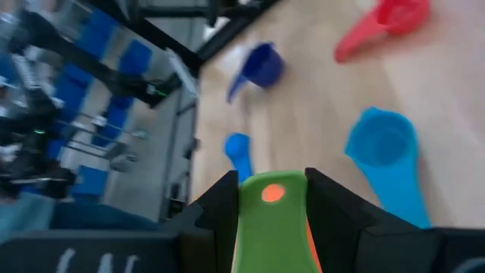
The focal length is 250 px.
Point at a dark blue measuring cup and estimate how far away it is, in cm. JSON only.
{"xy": [263, 67], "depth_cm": 42.9}
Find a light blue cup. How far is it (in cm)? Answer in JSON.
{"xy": [381, 149], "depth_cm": 27.7}
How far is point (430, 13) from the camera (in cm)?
29.9
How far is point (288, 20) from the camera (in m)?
0.51
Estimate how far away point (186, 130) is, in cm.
255.5
